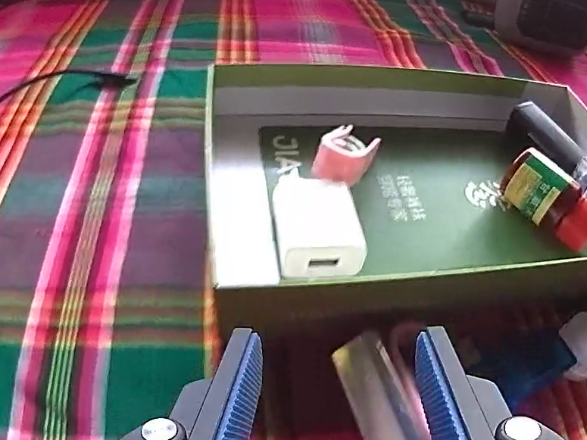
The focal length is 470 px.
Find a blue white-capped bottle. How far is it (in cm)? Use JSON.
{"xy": [551, 356], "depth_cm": 17.0}
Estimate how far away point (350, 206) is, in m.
0.20
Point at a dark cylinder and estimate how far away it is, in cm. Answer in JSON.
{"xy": [551, 137], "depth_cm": 25.7}
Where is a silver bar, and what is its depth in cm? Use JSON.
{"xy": [389, 432], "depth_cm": 13.8}
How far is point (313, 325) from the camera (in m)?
0.17
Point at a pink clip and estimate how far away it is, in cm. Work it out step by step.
Position in the image: (344, 153)
Opposite edges: (319, 144), (367, 167)
Size in pixels = sqrt((367 - 319)^2 + (167 - 144)^2) = 53 px
True size ≈ 2.5 cm
Depth = focal length * true size / size in pixels = 470 * 2.5 / 53 = 22.2 cm
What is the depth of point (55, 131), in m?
0.23
